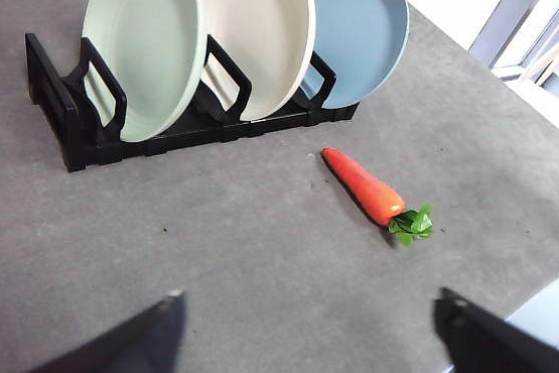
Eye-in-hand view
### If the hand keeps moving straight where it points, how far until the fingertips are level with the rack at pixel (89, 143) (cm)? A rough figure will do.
35 cm

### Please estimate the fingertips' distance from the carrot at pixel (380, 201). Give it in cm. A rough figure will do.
43 cm

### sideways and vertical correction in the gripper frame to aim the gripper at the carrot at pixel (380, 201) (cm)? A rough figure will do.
right: 8 cm and down: 11 cm

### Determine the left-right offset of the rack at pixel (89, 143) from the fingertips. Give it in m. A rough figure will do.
left: 0.22 m

